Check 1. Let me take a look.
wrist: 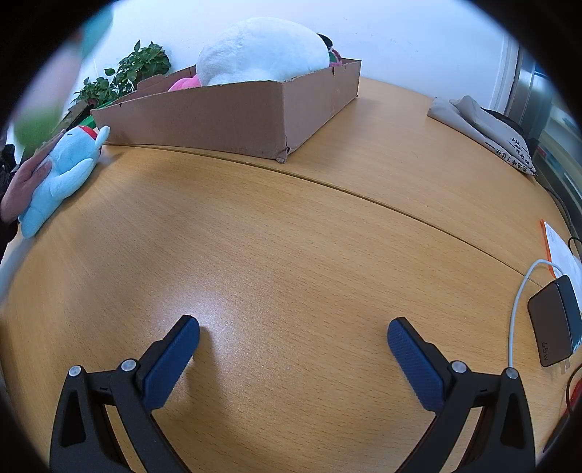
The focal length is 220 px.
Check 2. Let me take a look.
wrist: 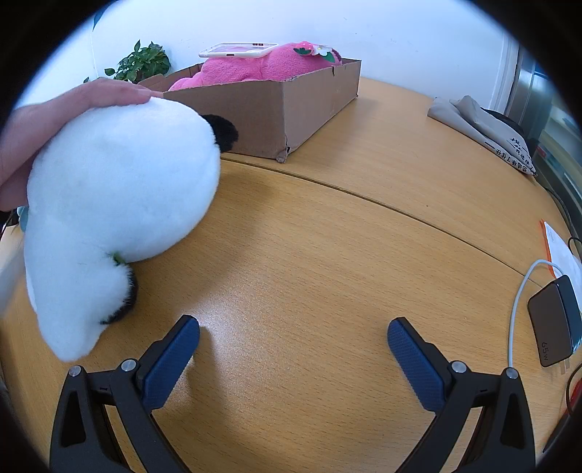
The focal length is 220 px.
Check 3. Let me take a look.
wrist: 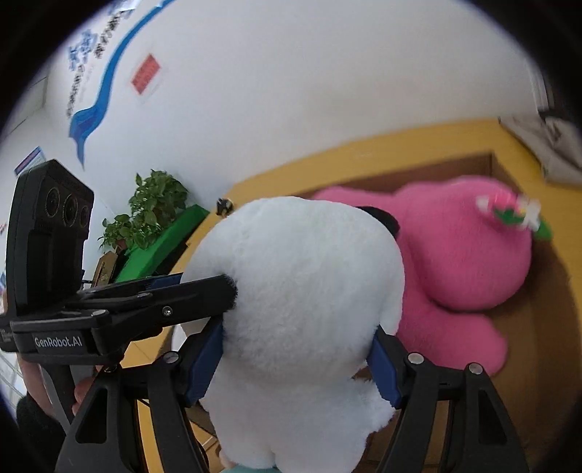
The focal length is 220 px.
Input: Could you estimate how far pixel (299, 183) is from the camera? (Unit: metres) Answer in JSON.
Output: {"estimate_m": 0.629}
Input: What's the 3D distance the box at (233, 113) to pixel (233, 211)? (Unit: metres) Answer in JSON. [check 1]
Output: {"estimate_m": 0.100}
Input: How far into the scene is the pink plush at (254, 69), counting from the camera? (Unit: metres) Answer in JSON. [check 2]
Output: {"estimate_m": 0.258}
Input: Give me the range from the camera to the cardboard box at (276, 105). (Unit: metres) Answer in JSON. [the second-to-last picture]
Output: {"estimate_m": 0.158}
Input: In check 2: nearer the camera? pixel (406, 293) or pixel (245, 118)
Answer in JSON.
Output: {"estimate": "pixel (406, 293)"}
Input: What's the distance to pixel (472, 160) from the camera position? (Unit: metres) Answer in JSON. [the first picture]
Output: {"estimate_m": 0.252}
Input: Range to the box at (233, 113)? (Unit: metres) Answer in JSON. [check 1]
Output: {"estimate_m": 0.177}
